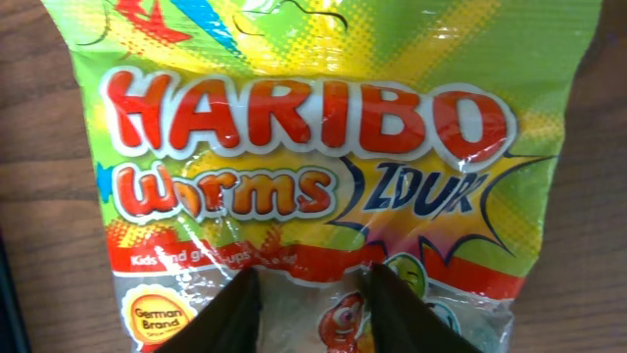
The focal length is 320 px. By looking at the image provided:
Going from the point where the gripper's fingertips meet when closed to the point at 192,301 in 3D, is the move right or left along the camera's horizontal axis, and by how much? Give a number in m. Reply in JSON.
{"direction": "left", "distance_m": 0.034}

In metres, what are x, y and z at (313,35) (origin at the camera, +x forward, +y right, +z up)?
(0.092, 0.001, 0.040)

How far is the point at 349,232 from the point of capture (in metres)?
0.085

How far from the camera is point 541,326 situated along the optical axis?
0.330 ft

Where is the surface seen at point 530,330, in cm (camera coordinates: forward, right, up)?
(10.1, 7.1, -5.0)

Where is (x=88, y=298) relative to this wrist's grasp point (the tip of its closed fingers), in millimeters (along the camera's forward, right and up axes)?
(24, -84, -12)

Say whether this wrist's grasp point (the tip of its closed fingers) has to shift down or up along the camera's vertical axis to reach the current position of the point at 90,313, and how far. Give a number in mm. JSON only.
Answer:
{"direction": "down", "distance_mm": 18}

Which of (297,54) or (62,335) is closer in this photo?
(297,54)

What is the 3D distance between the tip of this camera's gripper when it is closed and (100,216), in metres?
0.082

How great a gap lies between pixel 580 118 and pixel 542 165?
2.2 centimetres

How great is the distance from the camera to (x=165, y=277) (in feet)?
0.300

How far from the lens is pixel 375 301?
0.081m

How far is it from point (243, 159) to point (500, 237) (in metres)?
0.075

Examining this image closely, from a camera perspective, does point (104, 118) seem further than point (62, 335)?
No

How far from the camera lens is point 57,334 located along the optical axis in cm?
12.1

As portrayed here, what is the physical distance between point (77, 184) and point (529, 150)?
0.493ft

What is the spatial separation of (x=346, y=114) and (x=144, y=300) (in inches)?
3.14

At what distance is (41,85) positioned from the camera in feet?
0.379

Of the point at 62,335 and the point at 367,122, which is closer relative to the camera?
the point at 367,122

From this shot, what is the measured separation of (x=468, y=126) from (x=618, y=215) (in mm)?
59

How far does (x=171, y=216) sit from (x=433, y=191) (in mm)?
72

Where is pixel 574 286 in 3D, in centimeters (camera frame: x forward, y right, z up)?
(9.9, 8.3, -3.5)

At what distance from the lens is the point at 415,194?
85 mm

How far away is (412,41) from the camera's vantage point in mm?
91

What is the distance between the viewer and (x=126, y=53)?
0.093 metres
